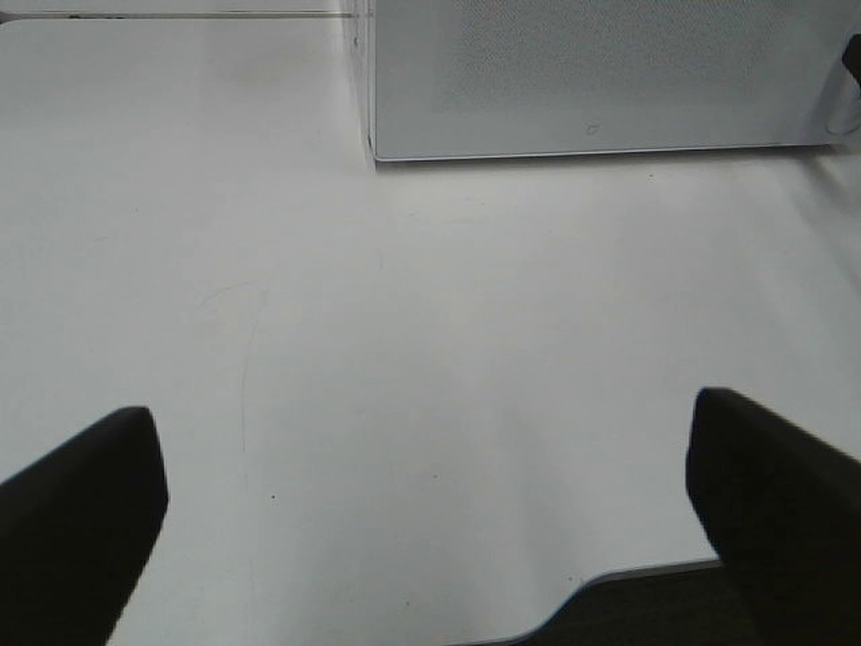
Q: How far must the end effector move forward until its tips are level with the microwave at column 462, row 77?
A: The microwave: 0.396 meters.
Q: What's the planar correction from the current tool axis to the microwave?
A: It needs 0.030 meters right and 0.048 meters up.
